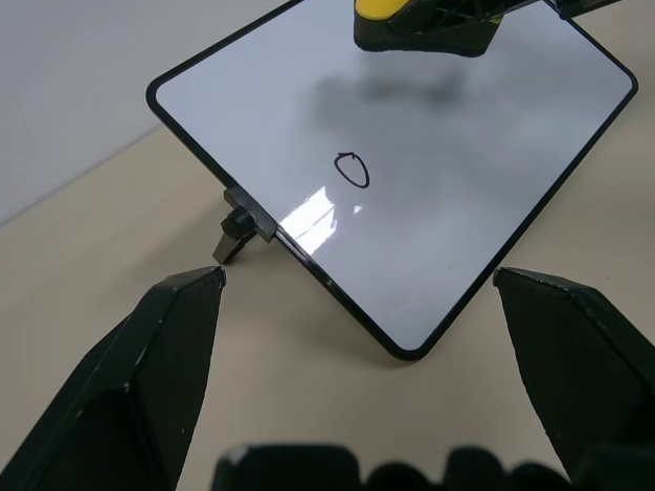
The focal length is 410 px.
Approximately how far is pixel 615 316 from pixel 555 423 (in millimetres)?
25

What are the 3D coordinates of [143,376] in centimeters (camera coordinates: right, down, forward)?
(-2.7, 2.0, 6.1)

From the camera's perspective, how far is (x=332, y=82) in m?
0.251

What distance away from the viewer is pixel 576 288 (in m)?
0.077

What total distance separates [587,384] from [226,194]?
19.5cm

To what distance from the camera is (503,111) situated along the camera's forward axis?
0.898 ft

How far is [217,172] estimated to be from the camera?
0.225m

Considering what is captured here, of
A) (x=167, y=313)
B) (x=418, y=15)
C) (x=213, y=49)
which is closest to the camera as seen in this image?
(x=167, y=313)

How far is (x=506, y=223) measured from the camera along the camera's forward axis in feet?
0.826

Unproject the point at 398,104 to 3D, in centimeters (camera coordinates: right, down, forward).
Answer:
(4.4, -8.8, 25.7)

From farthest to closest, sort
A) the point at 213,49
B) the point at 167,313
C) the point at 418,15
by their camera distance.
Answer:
1. the point at 213,49
2. the point at 418,15
3. the point at 167,313

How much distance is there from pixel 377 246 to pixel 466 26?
4.55 inches

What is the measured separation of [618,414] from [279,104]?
22.1 cm

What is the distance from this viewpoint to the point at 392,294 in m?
0.227

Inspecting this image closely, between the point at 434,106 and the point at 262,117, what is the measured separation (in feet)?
0.361

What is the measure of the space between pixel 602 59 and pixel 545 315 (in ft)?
1.053

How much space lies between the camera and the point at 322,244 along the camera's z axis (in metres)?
0.227

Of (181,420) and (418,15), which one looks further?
(418,15)

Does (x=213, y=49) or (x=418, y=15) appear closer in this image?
(x=418, y=15)

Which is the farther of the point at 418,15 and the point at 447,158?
the point at 447,158

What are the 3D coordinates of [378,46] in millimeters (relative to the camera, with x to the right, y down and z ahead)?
(23, -92, 190)

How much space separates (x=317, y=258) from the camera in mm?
225

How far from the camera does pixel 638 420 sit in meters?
0.061
